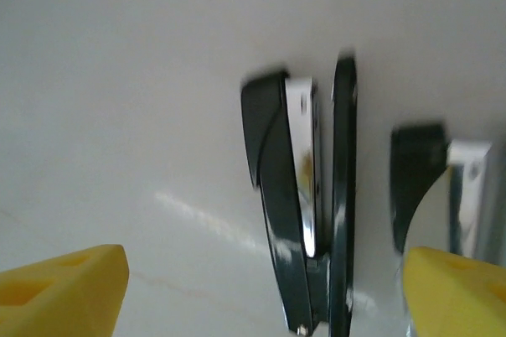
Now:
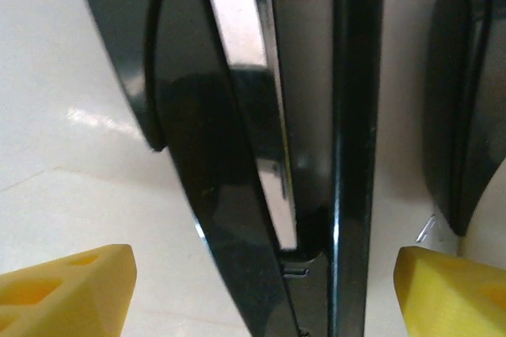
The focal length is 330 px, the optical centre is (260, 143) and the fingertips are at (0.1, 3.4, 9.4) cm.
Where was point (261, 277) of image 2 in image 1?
[294, 269]
